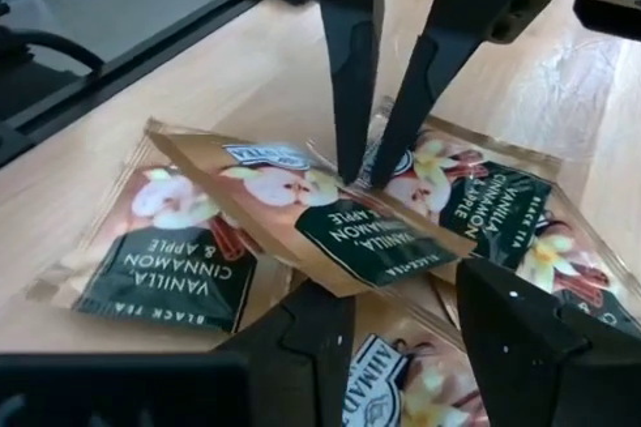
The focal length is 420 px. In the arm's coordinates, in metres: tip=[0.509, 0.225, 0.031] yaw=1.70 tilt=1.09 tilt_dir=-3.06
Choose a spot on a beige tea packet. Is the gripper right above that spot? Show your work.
Beige tea packet: at (410, 388)
Where the gripper would land: (405, 265)
Error right in the image ≈ 0.005 m
Error up in the image ≈ -0.023 m
Image right, in the arm's axes = (cos(yaw), sin(yaw)) = (cos(1.70), sin(1.70)) = (-0.129, 0.992)
Image up, in the arm's axes = (-sin(yaw), cos(yaw)) = (-0.992, -0.129)
Move = error right × image right + error up × image up = 0.005 × (-0.129, 0.992) + (-0.023) × (-0.992, -0.129) = (0.022, 0.008) m
Goal = tip + move = (0.509, 0.225) + (0.022, 0.008) = (0.531, 0.233) m
Length of the move = √(0.022² + 0.008²) = 0.023 m
Lined up (within 0.02 m)? 0.023 ≥ 0.02, so no
